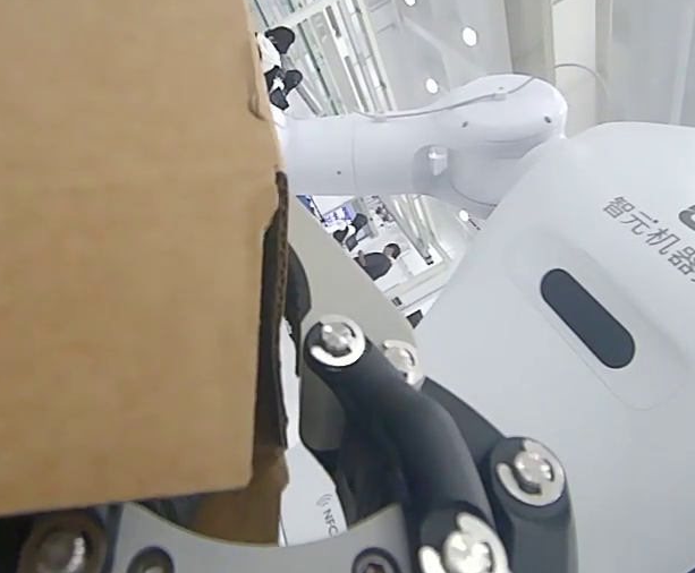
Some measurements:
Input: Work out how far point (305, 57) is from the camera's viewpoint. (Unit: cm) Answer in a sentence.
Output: From where the picture was taken, point (305, 57) is about 559.6 centimetres away.
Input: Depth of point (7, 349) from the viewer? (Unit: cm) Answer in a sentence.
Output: Seen from the camera, point (7, 349) lies at a depth of 5.7 centimetres.
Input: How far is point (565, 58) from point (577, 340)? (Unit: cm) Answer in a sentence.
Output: Point (577, 340) lies at a distance from point (565, 58) of about 580.9 centimetres.
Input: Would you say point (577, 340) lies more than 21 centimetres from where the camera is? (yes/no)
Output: yes
